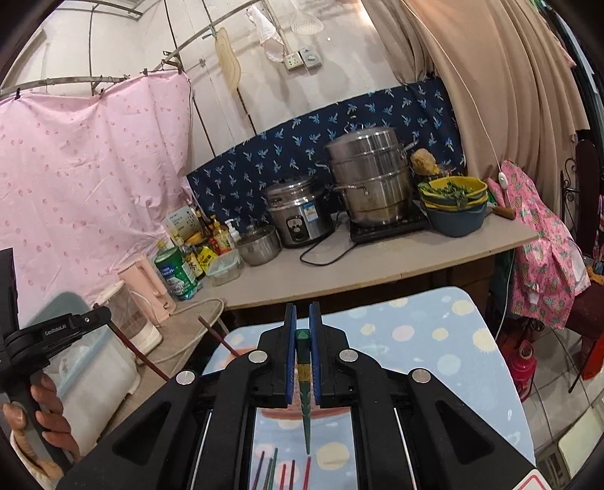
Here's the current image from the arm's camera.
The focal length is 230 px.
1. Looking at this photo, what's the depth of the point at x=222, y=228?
about 114.5 cm
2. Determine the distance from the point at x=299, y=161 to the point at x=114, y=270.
about 96.8 cm
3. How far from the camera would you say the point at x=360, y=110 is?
about 90.4 cm
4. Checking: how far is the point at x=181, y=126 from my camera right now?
about 105.8 cm
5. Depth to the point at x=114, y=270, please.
about 70.2 cm
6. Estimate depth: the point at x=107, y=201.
about 69.2 cm
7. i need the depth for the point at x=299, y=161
about 107.3 cm
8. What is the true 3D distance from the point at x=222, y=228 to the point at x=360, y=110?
about 89.1 cm
